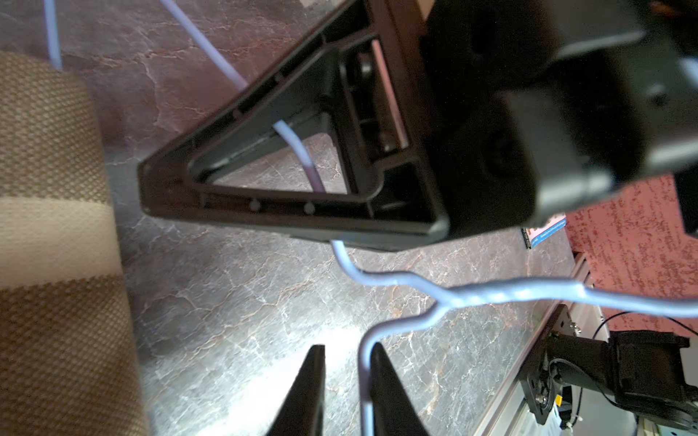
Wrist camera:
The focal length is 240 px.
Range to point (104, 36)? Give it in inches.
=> 5.8
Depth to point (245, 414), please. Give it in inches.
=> 6.0
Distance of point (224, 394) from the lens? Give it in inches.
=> 5.8
